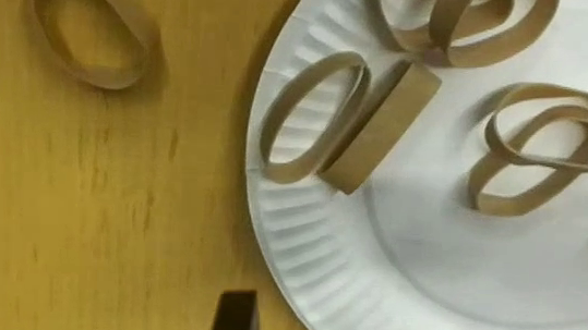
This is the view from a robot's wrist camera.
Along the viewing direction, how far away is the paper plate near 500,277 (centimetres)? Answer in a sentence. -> Relative to the camera, the paper plate near 500,277 sits at a depth of 32.4 centimetres.
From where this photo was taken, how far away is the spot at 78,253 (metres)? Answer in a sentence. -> The spot at 78,253 sits 0.354 metres from the camera.
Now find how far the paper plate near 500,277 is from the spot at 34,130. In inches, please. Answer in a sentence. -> Taking depth into account, the spot at 34,130 and the paper plate near 500,277 are 7.8 inches apart.
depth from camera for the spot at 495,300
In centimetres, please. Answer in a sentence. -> The spot at 495,300 appears at a camera distance of 32.9 centimetres.
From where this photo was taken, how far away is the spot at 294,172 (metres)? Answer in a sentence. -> Seen from the camera, the spot at 294,172 lies at a depth of 0.308 metres.
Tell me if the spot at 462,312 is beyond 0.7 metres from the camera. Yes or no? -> no
